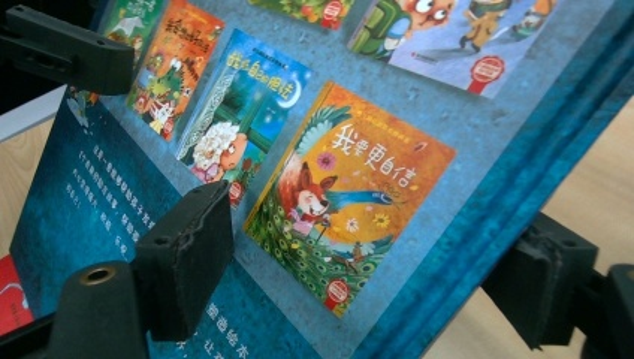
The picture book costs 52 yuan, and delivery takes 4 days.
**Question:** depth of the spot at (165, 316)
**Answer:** 66 millimeters

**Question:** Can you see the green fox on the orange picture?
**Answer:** The fox is reddish-orange, not green.

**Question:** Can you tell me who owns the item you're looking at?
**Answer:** I can't tell who owns it just from what I see.

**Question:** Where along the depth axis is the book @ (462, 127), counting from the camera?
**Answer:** 80 millimeters

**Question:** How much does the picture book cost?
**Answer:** The picture book costs 52 yuan.

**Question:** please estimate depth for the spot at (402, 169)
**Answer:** 87 millimeters

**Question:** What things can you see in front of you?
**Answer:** A blue illustrated book, black gripper parts, a wooden surface.

